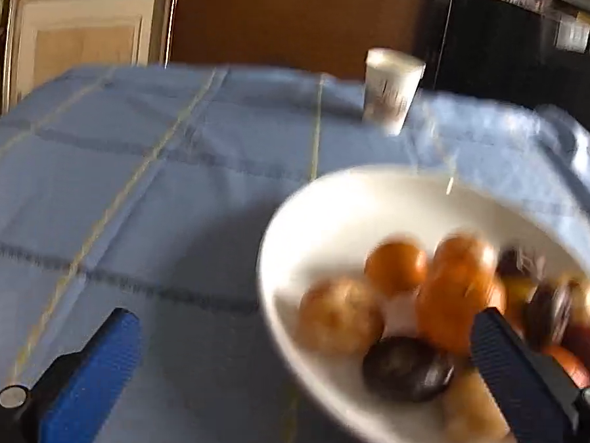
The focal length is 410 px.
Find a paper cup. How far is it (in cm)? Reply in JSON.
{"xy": [393, 74], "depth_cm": 45.0}
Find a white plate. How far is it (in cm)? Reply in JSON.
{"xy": [323, 231], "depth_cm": 28.8}
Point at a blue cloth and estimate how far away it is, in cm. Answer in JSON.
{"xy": [133, 190], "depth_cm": 32.6}
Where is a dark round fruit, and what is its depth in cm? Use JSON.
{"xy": [400, 368], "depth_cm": 18.7}
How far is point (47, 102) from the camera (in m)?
0.436
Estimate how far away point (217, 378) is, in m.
0.202
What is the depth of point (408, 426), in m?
0.178
